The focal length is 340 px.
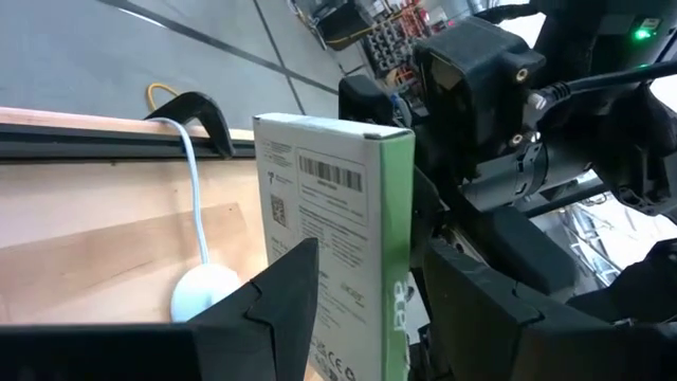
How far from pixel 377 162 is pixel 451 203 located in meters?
0.10

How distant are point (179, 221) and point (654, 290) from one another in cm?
50.0

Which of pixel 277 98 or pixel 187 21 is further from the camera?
pixel 277 98

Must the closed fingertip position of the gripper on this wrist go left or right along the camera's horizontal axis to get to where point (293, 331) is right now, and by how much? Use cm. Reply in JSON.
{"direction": "left", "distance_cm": 2.0}

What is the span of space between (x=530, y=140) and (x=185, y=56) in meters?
2.06

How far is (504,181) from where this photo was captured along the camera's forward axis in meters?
0.19

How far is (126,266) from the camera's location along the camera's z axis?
10.16 inches

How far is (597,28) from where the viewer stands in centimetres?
16.1

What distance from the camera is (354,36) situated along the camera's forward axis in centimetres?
378.1

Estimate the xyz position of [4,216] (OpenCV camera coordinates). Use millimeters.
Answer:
(-205, 14, 207)

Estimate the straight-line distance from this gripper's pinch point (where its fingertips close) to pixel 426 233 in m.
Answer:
0.07

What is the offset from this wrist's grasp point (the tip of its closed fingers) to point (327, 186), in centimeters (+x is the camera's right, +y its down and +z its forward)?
(-1.5, -2.1, 0.4)

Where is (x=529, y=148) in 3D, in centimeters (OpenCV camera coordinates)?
(10.3, -2.5, 18.7)

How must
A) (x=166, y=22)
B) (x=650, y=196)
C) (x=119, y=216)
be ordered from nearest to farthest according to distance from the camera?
(x=650, y=196) → (x=119, y=216) → (x=166, y=22)

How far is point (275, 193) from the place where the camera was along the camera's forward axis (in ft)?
0.46

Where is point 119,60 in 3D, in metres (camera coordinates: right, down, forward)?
(-0.955, -0.571, 1.455)

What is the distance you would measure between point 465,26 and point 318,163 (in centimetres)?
11.6

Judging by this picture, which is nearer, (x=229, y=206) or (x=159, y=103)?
(x=229, y=206)

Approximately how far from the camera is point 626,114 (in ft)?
0.63

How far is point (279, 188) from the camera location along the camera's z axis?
137mm

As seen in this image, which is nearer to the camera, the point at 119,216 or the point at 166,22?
the point at 119,216

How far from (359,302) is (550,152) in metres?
0.16

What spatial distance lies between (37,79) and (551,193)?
4.947 ft

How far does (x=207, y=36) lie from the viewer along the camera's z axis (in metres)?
2.11

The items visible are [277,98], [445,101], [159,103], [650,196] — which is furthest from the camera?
[277,98]

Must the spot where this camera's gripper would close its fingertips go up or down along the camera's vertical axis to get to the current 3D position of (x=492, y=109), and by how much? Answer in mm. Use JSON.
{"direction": "up", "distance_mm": 58}

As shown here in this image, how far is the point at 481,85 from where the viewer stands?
0.15 metres
